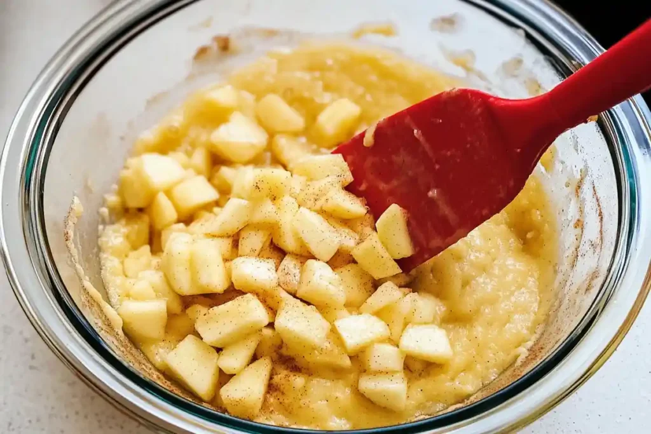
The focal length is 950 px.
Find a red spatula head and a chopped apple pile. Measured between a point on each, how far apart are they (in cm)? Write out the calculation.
Red spatula head: pixel (437, 169), depth ≈ 36.3 cm
Chopped apple pile: pixel (262, 255), depth ≈ 37.6 cm
Difference across the image ≈ 7.6 cm
Depth difference = 37.6 - 36.3 = 1.3 cm
Straight-line distance = sqrt(difference across the image^2 + depth difference^2) = sqrt(7.6^2 + 1.3^2) = 7.7 cm
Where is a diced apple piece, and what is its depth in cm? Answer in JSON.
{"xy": [232, 321], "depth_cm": 34.8}
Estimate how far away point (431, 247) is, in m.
0.368
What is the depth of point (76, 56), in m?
0.371
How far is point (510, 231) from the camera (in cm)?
39.5
